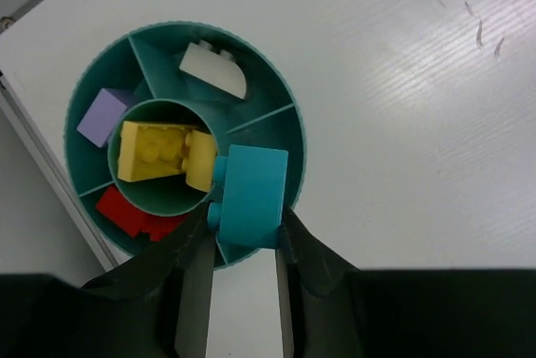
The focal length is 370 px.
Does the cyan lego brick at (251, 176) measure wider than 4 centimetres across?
no

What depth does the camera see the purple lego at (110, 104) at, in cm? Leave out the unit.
22.4

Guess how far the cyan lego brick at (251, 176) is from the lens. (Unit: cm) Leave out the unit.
12.8

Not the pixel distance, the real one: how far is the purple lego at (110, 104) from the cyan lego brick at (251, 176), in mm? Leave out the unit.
137

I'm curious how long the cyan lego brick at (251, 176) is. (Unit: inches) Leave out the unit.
1.3

